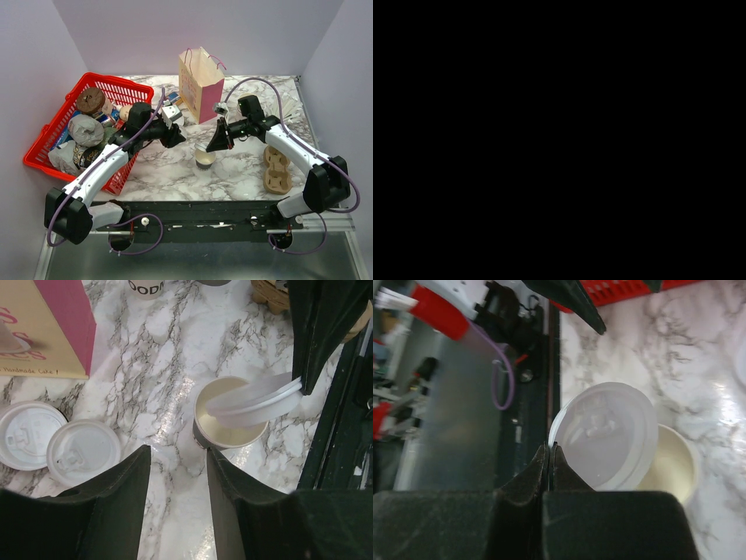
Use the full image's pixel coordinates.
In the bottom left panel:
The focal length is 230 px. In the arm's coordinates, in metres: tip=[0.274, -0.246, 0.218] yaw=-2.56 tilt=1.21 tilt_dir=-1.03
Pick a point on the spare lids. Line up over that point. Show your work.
Spare lids: pixel (82, 451)
Where the gripper would land: (170, 480)
Gap right in the image: about -0.122 m
Gap up in the image: about 0.035 m
Image right, in the arm's axes = (cos(yaw), sin(yaw)) = (cos(-2.56), sin(-2.56)) = (-0.836, -0.549)
Image up, in the arm's axes = (-sin(yaw), cos(yaw)) = (0.549, -0.836)
Move = gap right * image right + gap up * image up = -0.122 * (-0.836, -0.549) + 0.035 * (0.549, -0.836) = (0.121, 0.038) m
Goal = tip + move = (0.274, -0.246) + (0.121, 0.038) = (0.395, -0.208) m
Distance to move = sqrt(0.121^2 + 0.038^2) = 0.127 m
Lined up before moving (within 0.02 m)? 0.127 >= 0.02, so no
